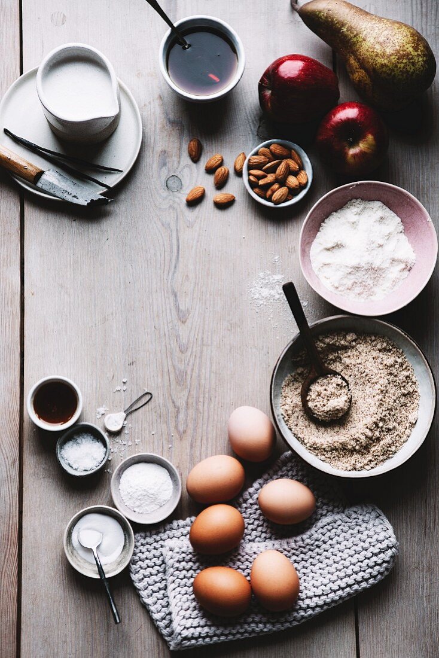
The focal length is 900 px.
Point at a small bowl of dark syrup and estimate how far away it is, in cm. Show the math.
Pixel: (202, 59)
Opposite edges: (186, 99), (218, 18)
Size in the image = √((218 - 186)² + (99 - 18)²) = 87 px
Real size ≈ 8.5 cm
Depth = focal length · real size / size in the image = 900 · 8.5 / 87 = 87.9 cm
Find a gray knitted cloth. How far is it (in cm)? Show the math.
Pixel: (308, 545)
Opposite edges: (140, 596), (391, 527)
Size in the image = √((391 - 140)² + (596 - 527)²) = 260 px
Real size ≈ 25.0 cm
Depth = focal length · real size / size in the image = 900 · 25.0 / 260 = 86.5 cm
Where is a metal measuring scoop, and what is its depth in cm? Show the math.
Pixel: (311, 350)
Opposite edges: (289, 282), (332, 419)
Size in the image = √((332 - 289)² + (419 - 282)²) = 144 px
Real size ≈ 13.5 cm
Depth = focal length · real size / size in the image = 900 · 13.5 / 144 = 84.4 cm
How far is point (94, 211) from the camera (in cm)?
89.6
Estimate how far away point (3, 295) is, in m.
0.894
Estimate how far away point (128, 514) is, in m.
0.867
